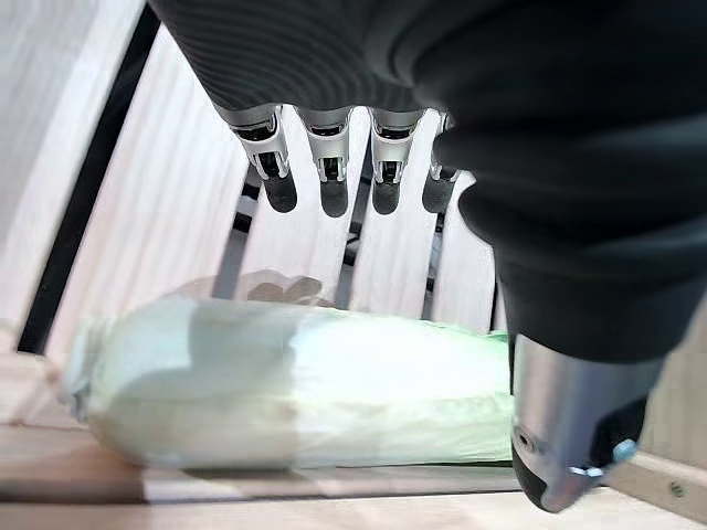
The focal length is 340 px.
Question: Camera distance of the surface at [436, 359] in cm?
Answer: around 16.1 centimetres

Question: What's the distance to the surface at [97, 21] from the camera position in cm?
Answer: around 18.8 centimetres

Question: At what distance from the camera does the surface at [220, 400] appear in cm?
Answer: around 11.5 centimetres

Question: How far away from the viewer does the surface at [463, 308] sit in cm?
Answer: around 28.9 centimetres

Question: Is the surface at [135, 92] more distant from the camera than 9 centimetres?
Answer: yes

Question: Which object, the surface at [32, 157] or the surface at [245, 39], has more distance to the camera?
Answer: the surface at [32, 157]

